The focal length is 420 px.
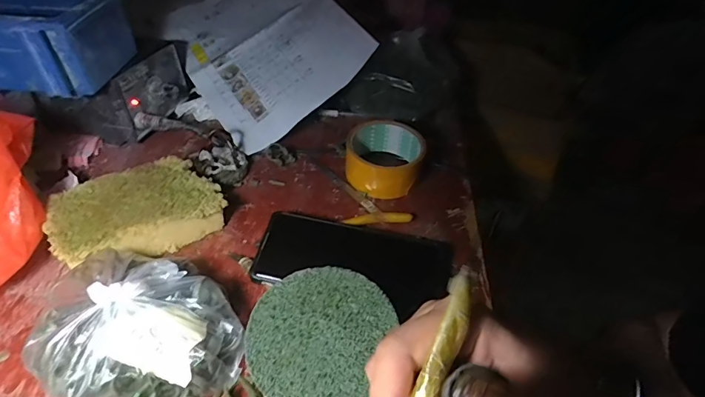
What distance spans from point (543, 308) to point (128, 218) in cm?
115.4

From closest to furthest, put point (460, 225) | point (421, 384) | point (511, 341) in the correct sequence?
point (421, 384) → point (511, 341) → point (460, 225)

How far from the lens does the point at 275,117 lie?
1.713ft

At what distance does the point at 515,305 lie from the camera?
1.22 m

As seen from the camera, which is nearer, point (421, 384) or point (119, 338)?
point (421, 384)

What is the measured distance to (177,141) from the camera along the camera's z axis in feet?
1.72

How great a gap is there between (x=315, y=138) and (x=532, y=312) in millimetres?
960

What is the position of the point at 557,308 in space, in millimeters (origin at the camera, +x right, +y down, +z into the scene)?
(573, 308, 1184)

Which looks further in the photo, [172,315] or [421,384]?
[172,315]

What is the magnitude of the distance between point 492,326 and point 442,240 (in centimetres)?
21.7

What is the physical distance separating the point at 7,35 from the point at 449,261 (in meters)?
0.44

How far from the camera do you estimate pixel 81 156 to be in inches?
18.65

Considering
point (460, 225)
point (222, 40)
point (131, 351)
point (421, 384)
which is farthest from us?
point (222, 40)

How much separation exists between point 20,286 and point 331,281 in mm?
262

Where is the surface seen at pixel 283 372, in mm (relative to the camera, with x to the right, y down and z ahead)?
(-47, 119, 288)

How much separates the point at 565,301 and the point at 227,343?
1.12m

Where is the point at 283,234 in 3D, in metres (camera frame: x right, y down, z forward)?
(-0.063, 0.033, 0.386)

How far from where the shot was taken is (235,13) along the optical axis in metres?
0.61

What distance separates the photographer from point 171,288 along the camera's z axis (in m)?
0.30

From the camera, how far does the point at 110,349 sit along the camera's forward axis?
0.27 meters

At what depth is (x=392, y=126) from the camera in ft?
1.65

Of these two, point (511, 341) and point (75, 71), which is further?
point (75, 71)

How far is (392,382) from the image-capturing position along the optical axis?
18.4 centimetres
